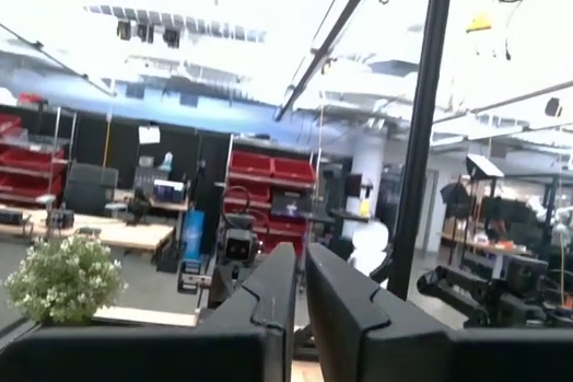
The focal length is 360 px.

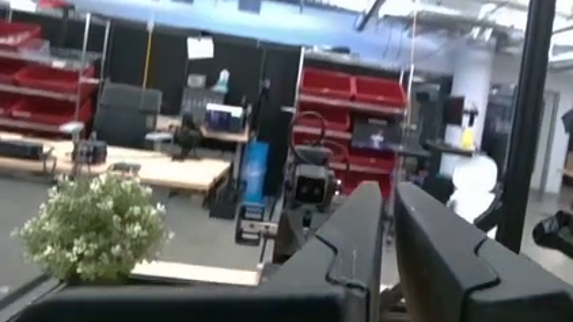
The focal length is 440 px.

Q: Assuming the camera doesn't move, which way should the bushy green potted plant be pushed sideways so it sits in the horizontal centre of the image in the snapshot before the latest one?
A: Right
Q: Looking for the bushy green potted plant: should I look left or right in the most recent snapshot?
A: Left
